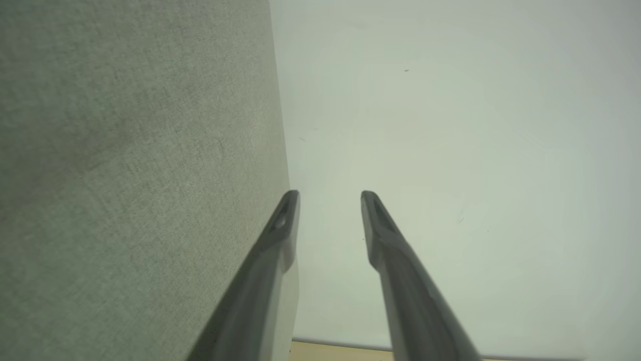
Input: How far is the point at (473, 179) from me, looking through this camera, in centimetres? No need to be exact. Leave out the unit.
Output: 66
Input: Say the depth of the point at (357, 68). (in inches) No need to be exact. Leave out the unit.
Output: 22
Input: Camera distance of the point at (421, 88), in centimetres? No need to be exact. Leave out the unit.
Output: 56
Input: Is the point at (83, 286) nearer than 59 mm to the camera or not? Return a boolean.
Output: False
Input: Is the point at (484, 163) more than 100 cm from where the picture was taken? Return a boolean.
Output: False
